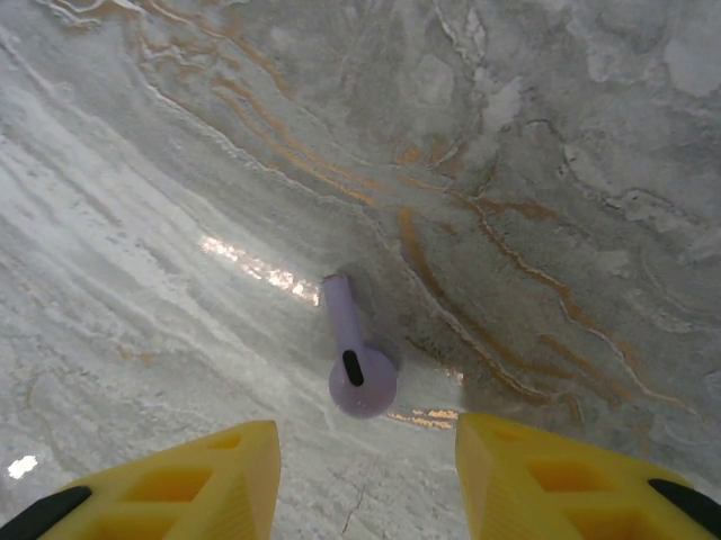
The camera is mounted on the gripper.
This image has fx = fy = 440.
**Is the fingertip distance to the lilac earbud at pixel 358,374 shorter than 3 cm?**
Yep

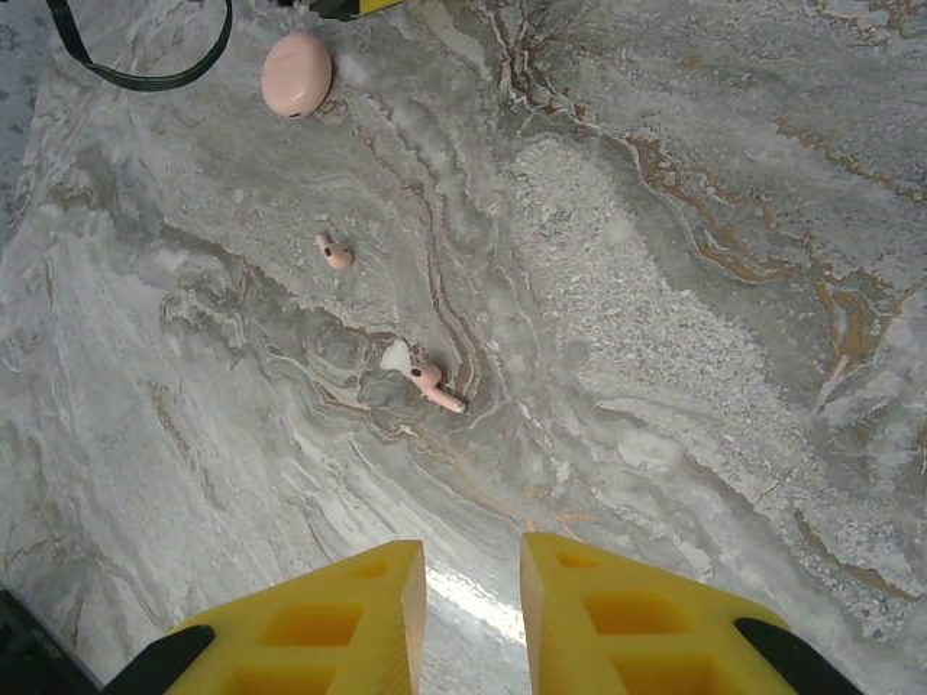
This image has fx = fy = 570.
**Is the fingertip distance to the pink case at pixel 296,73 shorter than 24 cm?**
Nope

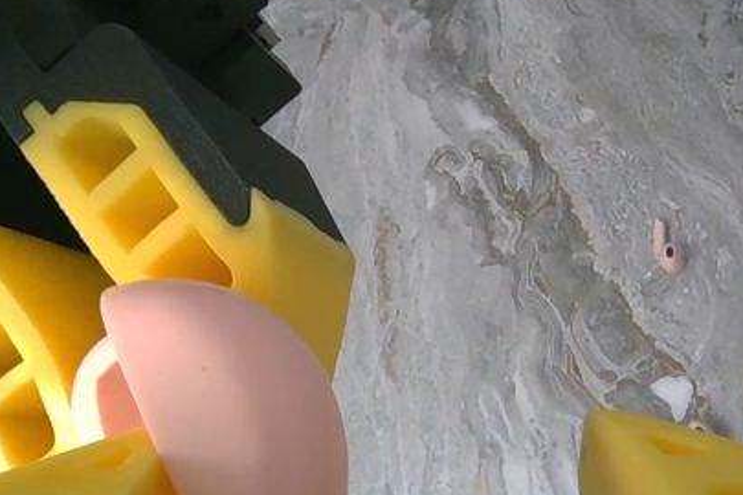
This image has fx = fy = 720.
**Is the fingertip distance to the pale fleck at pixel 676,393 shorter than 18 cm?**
Nope

